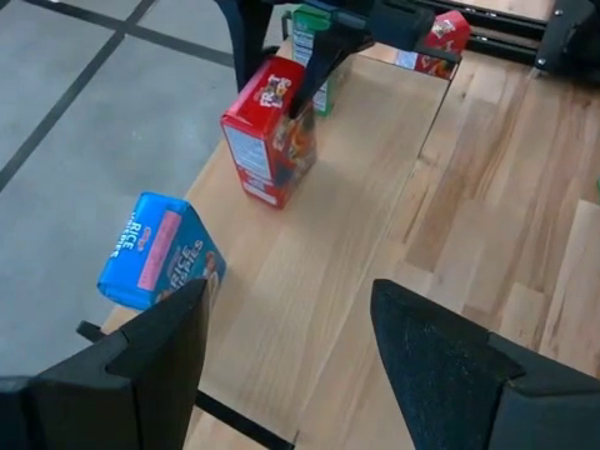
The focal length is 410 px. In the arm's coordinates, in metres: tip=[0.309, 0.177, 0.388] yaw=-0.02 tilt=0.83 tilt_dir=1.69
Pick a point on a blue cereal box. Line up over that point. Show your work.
Blue cereal box: pixel (165, 254)
Going straight down, the gripper lands at: (317, 388)
Error right in the picture ~ -0.089 m
Error up in the picture ~ 0.070 m
Picture right, in the arm's axes = (cos(yaw), sin(yaw)) = (cos(-0.02), sin(-0.02)) = (1.000, -0.020)
Picture up, in the arm's axes = (-sin(yaw), cos(yaw)) = (0.020, 1.000)
Move = error right * picture right + error up * picture up = -0.089 * (1.000, -0.020) + 0.070 * (0.020, 1.000) = (-0.088, 0.072) m
New position = tip + move = (0.309, 0.177) + (-0.088, 0.072) = (0.221, 0.249) m
Distance to move = sqrt((-0.088)**2 + 0.072**2) = 0.114 m
Already lined up (within 0.02 m)? 0.114 >= 0.02, so no
